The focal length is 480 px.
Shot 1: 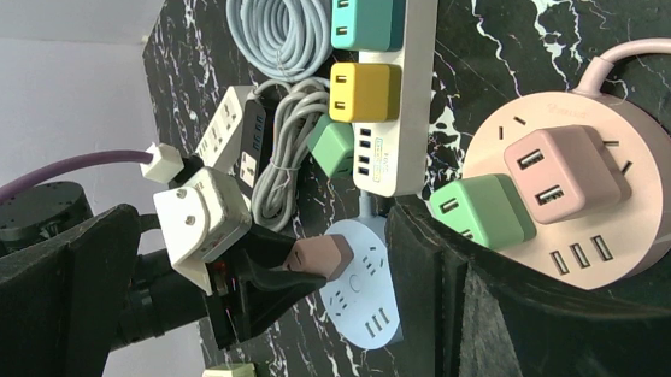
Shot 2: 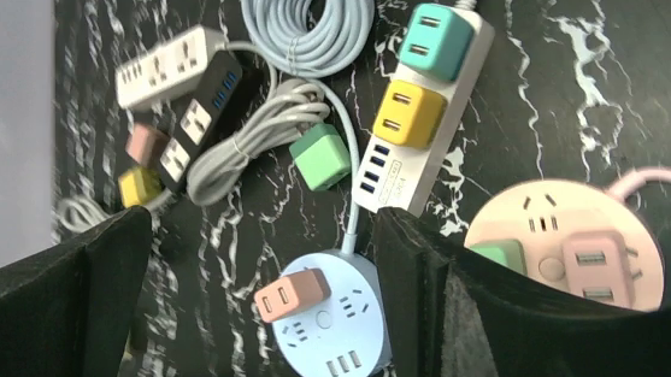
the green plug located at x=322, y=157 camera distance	39.5 cm.
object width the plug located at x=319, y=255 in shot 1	3.2 cm.
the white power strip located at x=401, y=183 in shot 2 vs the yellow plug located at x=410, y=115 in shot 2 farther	The white power strip.
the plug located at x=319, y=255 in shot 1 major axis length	5.0 cm.
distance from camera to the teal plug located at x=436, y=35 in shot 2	28.7 cm.
